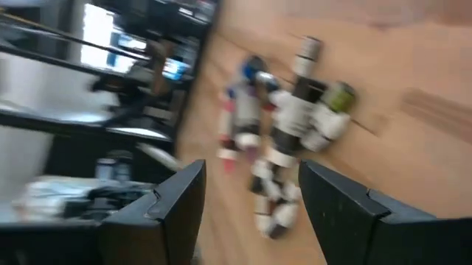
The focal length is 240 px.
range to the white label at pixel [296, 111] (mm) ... 239
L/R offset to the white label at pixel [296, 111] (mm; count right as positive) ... 50
